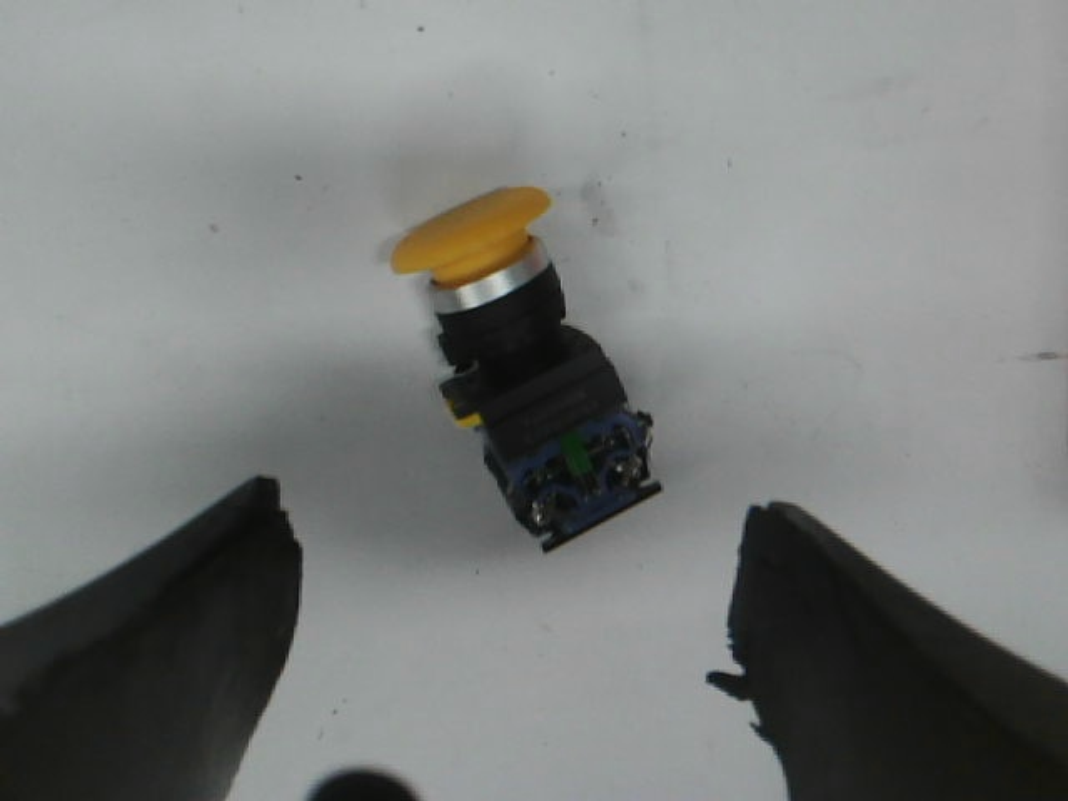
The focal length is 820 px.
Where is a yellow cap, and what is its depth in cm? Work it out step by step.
Location: (473, 241)
Opposite edges: (407, 273), (549, 202)
Span in pixels = √((549 - 407)² + (273 - 202)²) = 159 px
Actual span ≈ 3.5 cm
Depth = focal length × actual span / span in pixels = 820 × 3.5 / 159 = 18.1 cm
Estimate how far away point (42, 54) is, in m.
0.178
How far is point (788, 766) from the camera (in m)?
0.103
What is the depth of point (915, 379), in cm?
23.7
